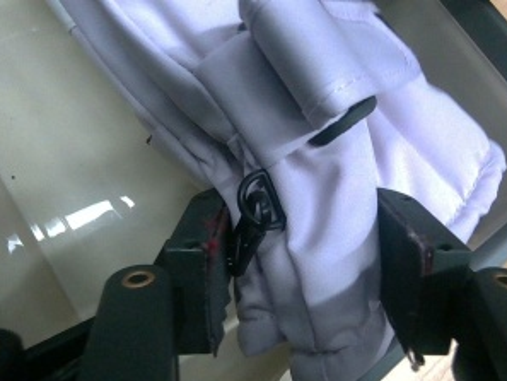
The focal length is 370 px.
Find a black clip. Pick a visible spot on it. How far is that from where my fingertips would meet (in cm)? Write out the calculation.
Where the fingertips would meet: pixel (298, 229), depth ≈ 11.4 cm
Black clip: pixel (262, 217), depth ≈ 8.6 cm
Ahead = object depth - fingertip depth = 8.6 - 11.4 = -2.8 cm
Right of the fingertips ≈ -1.1 cm
Down from the fingertips ≈ -0.5 cm
Total distance = √(ahead² + right² + down²) = √((-2.8)² + (-1.1)² + (-0.5)²) = 3.0 cm
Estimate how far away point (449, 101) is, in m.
0.125
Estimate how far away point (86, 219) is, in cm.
16.3
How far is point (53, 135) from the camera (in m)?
0.172
